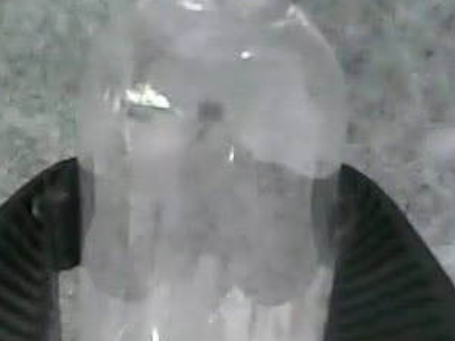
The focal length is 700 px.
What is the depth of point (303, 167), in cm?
12.5
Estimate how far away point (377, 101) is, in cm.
13.1
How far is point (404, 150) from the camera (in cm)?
13.5
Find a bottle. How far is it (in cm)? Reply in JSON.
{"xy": [214, 108], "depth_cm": 12.0}
